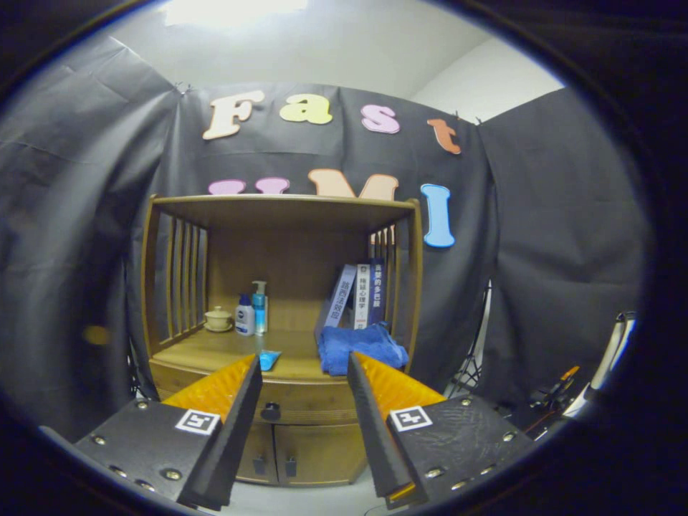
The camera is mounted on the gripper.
Find which of the spot at (276,308) and the small lidded cup near (218,319) lies farther from the camera. -> the spot at (276,308)
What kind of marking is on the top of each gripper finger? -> Each one has a square black-and-white marker tag.
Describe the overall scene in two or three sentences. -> A wooden cabinet with an open shelf stands in front of dark cloth hangings, with colourful letters fixed to the cloth above it. The shelf holds a small lidded cup, two bottles, some books, a blue cloth and a small blue item near the front edge. Two gripper fingers with orange inner parts reach in from the bottom of the view.
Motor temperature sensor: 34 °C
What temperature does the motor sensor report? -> 34 °C
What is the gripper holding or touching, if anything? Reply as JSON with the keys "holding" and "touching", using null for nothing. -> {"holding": null, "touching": null}
